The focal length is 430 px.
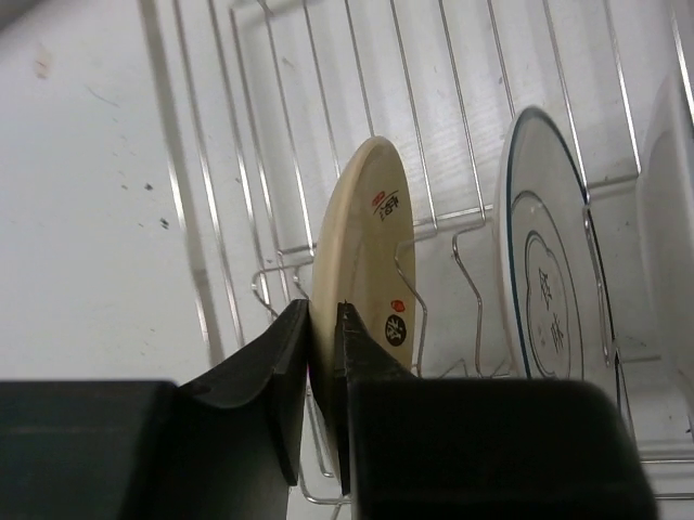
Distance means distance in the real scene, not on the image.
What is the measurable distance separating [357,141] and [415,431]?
302 mm

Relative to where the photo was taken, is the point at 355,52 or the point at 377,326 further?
the point at 355,52

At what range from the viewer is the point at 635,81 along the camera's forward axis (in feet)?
0.85

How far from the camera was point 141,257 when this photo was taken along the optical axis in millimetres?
383

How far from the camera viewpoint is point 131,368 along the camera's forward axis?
0.39 metres

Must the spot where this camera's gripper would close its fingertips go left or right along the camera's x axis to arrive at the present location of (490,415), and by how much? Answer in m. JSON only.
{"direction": "right", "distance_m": 0.017}

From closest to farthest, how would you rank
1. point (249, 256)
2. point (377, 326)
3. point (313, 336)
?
point (313, 336)
point (377, 326)
point (249, 256)

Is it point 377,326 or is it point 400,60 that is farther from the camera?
point 400,60

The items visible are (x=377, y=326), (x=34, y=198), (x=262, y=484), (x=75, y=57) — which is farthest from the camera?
(x=34, y=198)

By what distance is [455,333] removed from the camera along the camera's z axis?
0.30m

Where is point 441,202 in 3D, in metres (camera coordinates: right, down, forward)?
(0.073, -0.044, 0.300)

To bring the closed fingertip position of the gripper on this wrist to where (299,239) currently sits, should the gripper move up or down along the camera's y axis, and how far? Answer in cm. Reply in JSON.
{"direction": "up", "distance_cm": 3.6}

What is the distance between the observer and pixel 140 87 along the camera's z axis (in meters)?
0.37

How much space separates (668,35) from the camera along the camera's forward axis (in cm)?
25.2

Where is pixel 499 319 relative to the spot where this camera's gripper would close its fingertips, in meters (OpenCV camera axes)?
(0.117, 0.021, 0.145)

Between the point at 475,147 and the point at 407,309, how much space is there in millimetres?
142

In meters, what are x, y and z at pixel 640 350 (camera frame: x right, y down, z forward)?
(0.191, 0.055, 0.266)

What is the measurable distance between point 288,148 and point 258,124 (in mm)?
34

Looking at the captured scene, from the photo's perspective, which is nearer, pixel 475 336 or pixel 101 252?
pixel 475 336

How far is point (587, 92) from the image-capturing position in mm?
267

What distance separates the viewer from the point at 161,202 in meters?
0.37

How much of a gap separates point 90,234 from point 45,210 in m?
0.06

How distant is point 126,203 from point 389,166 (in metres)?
0.29

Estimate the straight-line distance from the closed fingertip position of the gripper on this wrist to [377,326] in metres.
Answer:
0.05

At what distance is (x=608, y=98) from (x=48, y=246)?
491 mm

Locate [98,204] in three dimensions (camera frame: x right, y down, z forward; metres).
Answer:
(-0.225, -0.056, 0.395)

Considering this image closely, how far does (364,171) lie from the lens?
0.538ft
